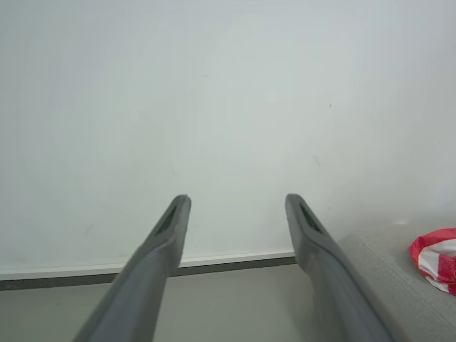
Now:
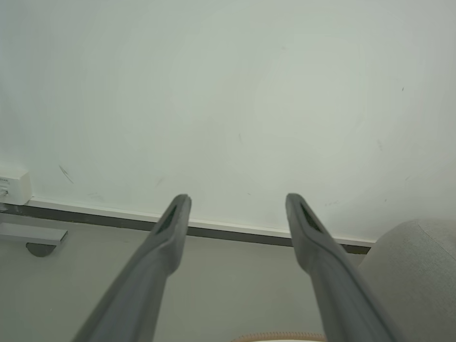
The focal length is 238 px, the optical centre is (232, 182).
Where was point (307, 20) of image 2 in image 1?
[227, 45]
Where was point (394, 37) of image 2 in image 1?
[315, 57]
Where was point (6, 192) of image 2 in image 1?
out of view
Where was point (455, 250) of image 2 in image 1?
[395, 263]
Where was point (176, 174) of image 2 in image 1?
[106, 219]
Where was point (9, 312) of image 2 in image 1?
out of view
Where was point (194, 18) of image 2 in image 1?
[98, 49]
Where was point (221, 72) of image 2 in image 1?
[140, 106]
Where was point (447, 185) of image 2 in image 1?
[379, 186]
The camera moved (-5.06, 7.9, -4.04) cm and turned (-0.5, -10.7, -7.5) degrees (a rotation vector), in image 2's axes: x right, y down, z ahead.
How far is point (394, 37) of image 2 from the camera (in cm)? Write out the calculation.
In image 1: (315, 57)
Lens distortion: too large to triangulate
Depth ≈ 56.1 cm
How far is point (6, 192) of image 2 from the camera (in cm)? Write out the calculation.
In image 1: out of view, so can't triangulate
Depth ≈ 63.3 cm
